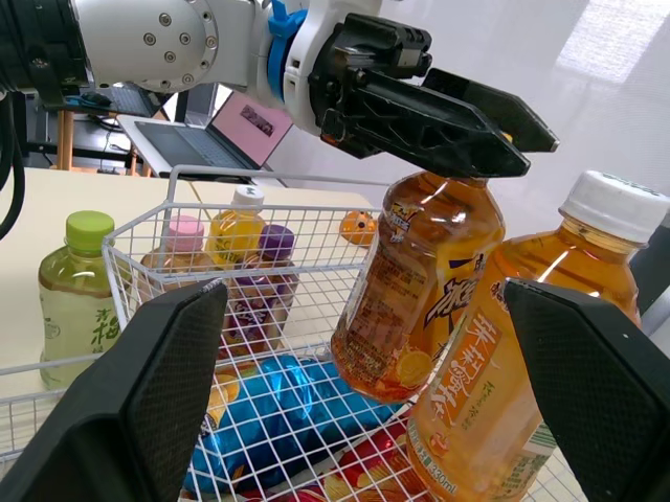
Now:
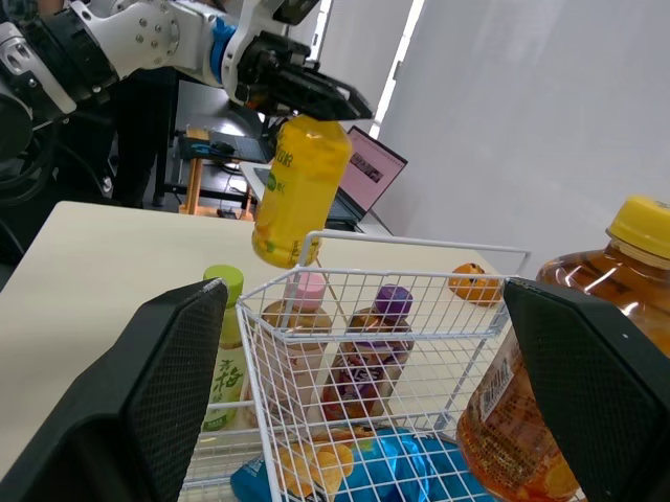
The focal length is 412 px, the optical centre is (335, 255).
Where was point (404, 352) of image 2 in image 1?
[289, 292]
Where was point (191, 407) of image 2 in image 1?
on the gripper
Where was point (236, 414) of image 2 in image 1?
hidden
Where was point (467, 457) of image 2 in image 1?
[337, 365]
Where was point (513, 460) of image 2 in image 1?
[371, 358]
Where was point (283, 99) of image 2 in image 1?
moved
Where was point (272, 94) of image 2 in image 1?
moved
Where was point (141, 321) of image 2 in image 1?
on the gripper
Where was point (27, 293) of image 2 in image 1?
out of view
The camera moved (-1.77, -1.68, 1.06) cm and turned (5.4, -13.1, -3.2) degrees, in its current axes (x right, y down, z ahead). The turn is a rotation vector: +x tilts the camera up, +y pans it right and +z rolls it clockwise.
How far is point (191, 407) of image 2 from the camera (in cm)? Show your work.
In image 1: it moves with the camera, so can't triangulate
Depth by eye ≈ 7.7 cm
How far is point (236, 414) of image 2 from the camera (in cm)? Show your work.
In image 1: hidden, so can't triangulate
Depth by eye ≈ 38.3 cm
